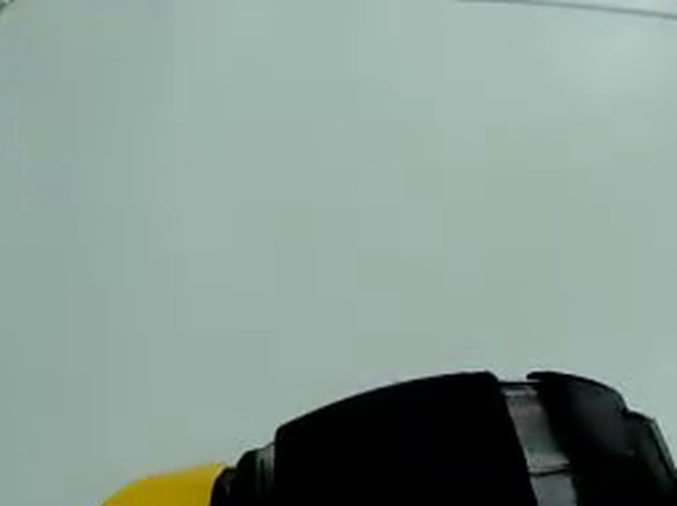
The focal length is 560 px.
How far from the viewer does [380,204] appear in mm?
250

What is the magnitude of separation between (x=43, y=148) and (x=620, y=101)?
360mm

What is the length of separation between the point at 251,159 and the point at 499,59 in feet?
0.643

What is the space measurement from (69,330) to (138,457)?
0.063 meters

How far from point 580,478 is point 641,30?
49.1 centimetres

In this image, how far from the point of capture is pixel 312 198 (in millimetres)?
252

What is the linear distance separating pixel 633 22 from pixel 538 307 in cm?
38.6

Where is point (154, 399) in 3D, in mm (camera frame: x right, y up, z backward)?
(-64, -49, -180)

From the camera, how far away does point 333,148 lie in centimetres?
28.1

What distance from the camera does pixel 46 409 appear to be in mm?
174

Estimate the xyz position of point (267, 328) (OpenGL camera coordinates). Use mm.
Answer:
(-26, -27, -201)

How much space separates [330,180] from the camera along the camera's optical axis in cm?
26.2

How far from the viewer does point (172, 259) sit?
226mm

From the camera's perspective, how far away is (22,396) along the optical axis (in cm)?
17.8

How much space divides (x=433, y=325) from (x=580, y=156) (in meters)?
0.144

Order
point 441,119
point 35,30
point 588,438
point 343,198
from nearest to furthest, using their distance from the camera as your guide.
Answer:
point 588,438
point 343,198
point 441,119
point 35,30

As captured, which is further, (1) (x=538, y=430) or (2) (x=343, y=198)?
(2) (x=343, y=198)

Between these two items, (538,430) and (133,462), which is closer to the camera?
(538,430)

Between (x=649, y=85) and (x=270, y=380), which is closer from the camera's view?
(x=270, y=380)

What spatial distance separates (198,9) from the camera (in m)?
0.433

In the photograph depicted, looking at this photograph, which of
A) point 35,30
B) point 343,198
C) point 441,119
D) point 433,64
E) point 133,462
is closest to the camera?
point 133,462

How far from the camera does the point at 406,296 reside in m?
0.211

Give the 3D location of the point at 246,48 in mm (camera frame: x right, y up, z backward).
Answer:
(-69, 139, -371)
